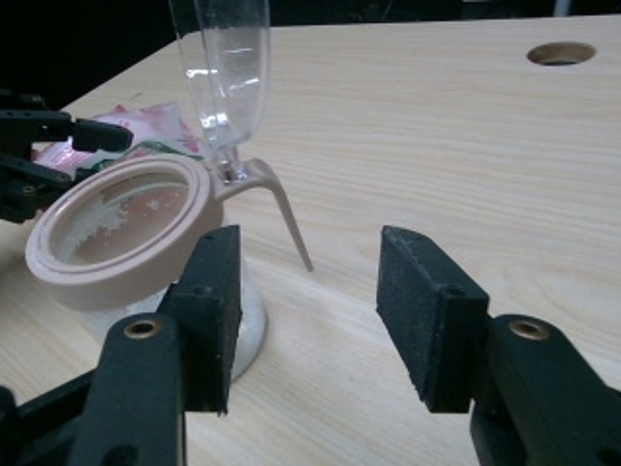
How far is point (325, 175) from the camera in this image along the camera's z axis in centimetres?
31.4

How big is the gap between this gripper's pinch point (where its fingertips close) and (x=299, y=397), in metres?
0.106

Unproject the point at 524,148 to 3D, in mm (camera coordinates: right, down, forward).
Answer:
(143, -57, 294)

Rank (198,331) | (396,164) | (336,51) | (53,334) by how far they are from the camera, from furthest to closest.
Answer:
1. (336,51)
2. (396,164)
3. (53,334)
4. (198,331)

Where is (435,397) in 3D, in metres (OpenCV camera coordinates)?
(0.023, 0.030, 0.080)

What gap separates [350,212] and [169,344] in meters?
0.225

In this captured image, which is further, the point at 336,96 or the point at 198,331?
the point at 336,96

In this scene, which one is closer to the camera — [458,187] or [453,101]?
[458,187]

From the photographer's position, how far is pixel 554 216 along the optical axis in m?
0.245

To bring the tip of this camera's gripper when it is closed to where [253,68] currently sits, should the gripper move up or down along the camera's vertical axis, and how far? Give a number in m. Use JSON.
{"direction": "up", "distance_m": 0.055}

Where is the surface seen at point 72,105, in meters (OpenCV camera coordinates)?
(-0.326, -0.175, 0.550)

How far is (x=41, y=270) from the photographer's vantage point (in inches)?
5.75

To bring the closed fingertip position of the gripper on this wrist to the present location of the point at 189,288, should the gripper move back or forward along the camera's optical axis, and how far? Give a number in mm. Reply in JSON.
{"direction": "back", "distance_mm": 42}

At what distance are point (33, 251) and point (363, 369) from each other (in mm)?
150

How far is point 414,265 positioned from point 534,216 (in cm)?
19.3

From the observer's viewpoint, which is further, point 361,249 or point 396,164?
point 396,164

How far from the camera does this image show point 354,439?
0.176 metres

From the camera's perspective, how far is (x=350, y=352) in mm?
205

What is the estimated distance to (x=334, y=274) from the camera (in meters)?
0.242

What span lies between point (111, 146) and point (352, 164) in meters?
0.178

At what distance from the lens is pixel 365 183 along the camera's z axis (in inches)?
11.76

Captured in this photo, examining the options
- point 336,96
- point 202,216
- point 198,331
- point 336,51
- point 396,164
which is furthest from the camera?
point 336,51

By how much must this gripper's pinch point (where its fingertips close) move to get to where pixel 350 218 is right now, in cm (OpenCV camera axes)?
(2.6, -1.6, 16.2)

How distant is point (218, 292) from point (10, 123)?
0.273m

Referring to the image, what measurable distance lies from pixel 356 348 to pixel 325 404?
31mm

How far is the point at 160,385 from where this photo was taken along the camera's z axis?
0.053m

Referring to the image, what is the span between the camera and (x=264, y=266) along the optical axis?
257 millimetres
